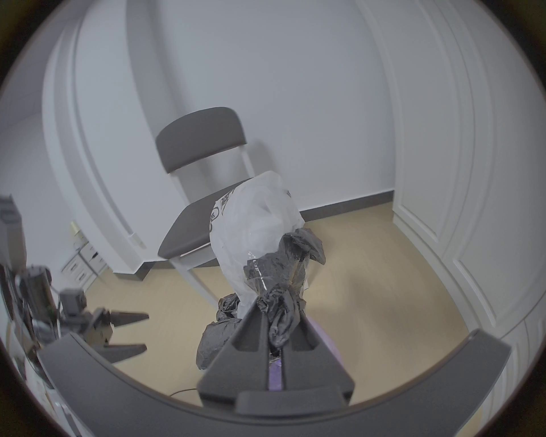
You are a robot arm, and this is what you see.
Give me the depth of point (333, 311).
~47.2 centimetres
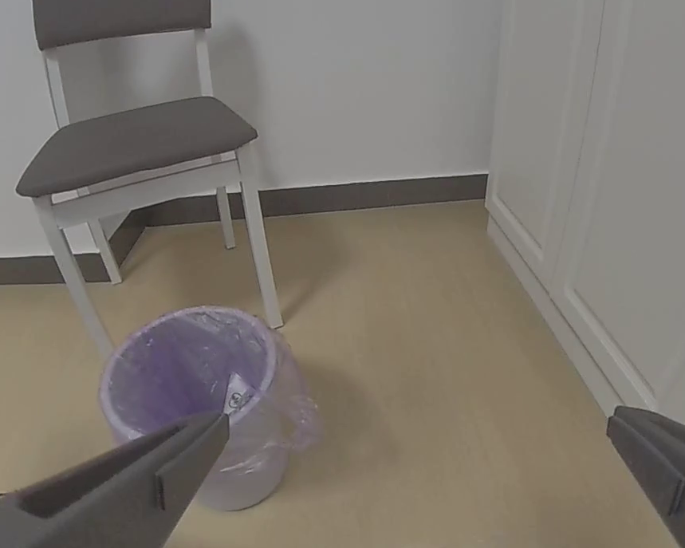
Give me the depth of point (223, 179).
~69.1 centimetres
